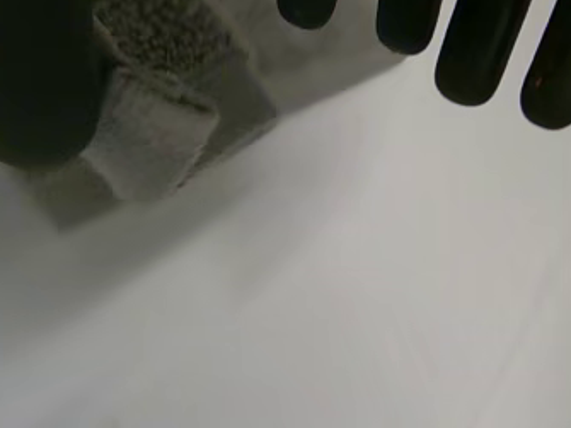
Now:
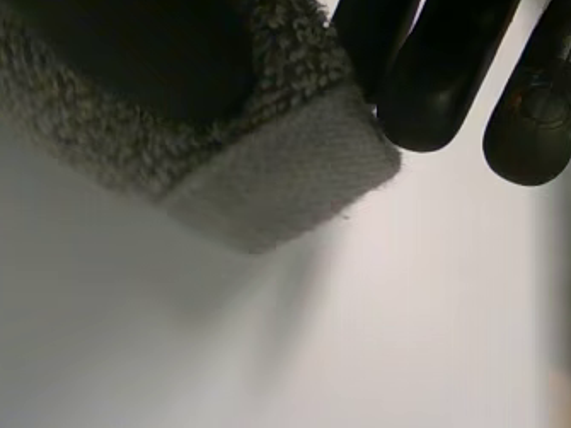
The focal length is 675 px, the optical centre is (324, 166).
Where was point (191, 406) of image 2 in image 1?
out of view
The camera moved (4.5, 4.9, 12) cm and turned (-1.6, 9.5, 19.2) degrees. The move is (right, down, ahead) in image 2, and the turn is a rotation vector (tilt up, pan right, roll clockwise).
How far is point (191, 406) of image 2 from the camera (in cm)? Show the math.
In image 1: out of view, so can't triangulate
Depth ≈ 15.6 cm
